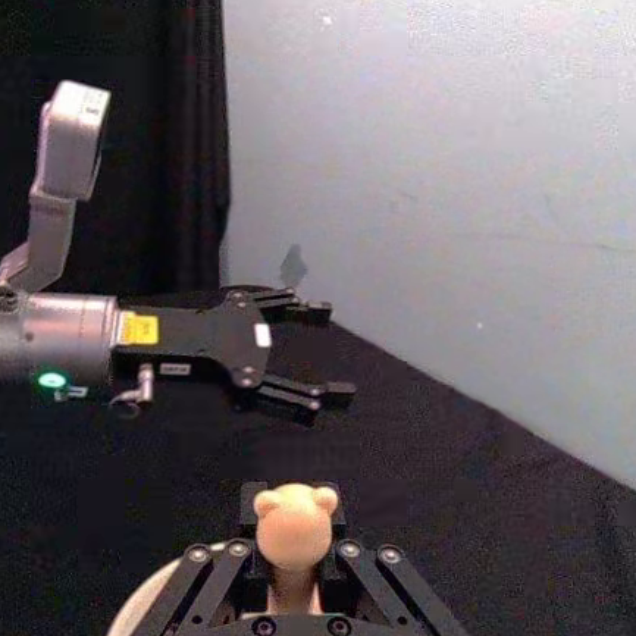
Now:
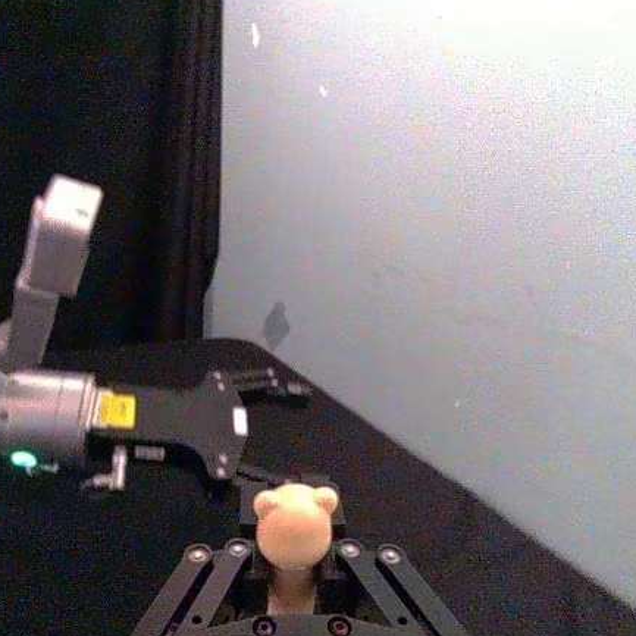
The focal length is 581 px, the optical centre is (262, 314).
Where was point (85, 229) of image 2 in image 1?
[95, 127]
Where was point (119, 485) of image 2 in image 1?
[147, 397]
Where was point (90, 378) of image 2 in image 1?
[111, 299]
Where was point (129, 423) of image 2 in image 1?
[154, 341]
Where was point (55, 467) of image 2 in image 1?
[84, 391]
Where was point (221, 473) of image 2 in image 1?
[246, 383]
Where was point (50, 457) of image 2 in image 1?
[78, 375]
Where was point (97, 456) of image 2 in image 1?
[124, 374]
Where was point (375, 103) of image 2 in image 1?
[382, 25]
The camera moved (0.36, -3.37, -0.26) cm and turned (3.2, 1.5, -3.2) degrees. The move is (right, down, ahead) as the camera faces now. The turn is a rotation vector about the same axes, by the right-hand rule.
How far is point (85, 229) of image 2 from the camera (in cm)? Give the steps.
In image 1: (95, 127)
Lens distortion: small
With the camera's turn undone = (95, 127) rotated by (-3.2, -1.5, 3.2) degrees = (91, 152)
Shift in y = 152 - 229 = -77 px
Pixels from centre = 152 - 314 = -162 px
Depth = (focal length × move down - pixels from centre × move ahead) / shift = (581 × (-3.37) - (-162) × (-0.26)) / (-77) = (-1957.97 - 42.12) / (-77) = -2000.09 / (-77) = 26.0 cm
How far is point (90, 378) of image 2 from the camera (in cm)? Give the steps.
In image 1: (111, 299)
Lens distortion: small
With the camera's turn undone = (111, 299) rotated by (-3.2, -1.5, 3.2) degrees = (95, 323)
Shift in y = 323 - 378 = -55 px
Pixels from centre = 323 - 314 = 9 px
Depth = (focal length × move down - pixels from centre × move ahead) / shift = (581 × (-3.37) - 9 × (-0.26)) / (-55) = (-1957.97 - (-2.34)) / (-55) = -1955.63 / (-55) = 35.6 cm
